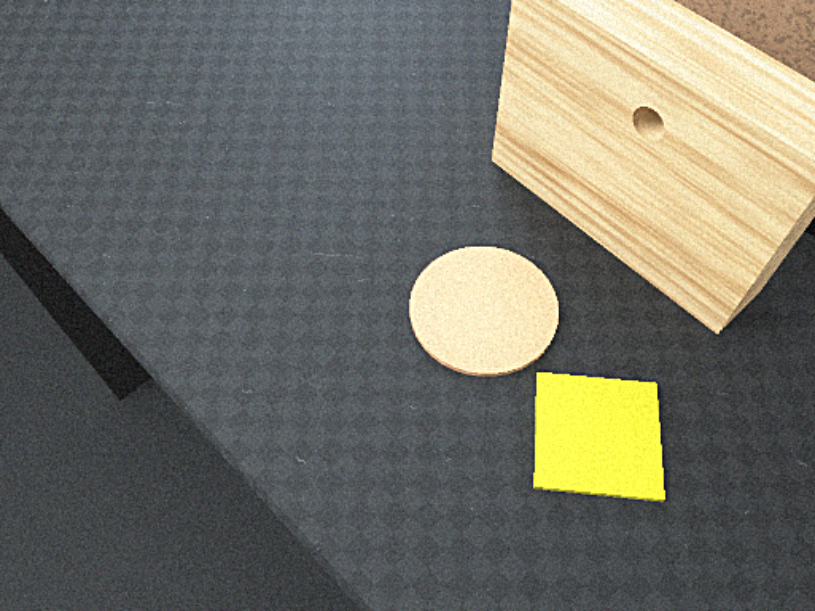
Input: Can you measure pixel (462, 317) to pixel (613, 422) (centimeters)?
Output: 10.2
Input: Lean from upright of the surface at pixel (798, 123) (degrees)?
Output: 90
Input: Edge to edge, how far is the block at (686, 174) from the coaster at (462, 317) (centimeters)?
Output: 4.4
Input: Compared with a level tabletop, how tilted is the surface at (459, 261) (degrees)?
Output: 0
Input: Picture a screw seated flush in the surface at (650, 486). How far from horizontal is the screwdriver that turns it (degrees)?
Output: 90
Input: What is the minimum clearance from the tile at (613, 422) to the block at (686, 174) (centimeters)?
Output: 5.3
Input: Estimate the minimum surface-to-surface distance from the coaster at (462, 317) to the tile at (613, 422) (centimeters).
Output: 0.7
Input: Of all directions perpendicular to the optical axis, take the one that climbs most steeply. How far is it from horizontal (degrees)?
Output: 31
